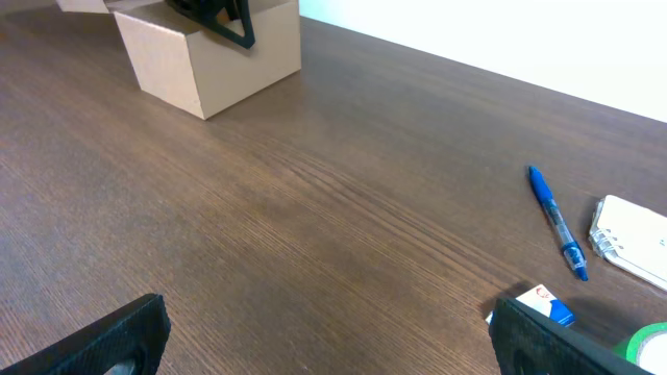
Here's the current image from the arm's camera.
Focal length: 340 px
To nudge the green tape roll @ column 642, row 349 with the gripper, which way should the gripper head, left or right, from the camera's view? right
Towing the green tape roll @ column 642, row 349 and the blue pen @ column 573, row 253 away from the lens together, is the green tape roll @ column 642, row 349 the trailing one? yes
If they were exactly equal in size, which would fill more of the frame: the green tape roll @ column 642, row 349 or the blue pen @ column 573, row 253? the green tape roll
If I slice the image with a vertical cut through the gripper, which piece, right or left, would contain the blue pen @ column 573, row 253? right
